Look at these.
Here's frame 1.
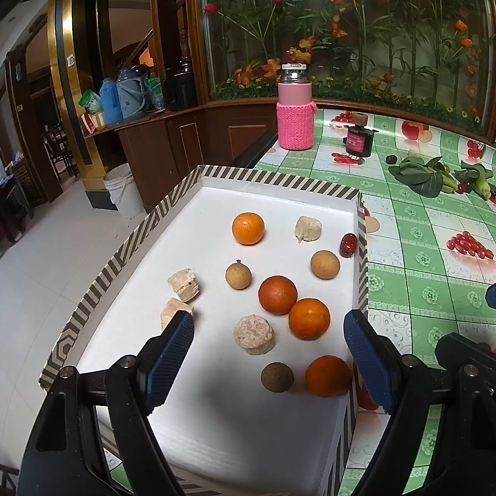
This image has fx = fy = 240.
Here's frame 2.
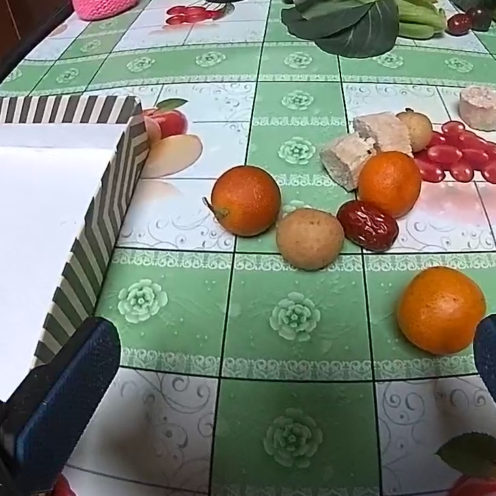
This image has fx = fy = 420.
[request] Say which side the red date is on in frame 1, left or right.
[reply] Right
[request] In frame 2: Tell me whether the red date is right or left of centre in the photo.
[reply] Right
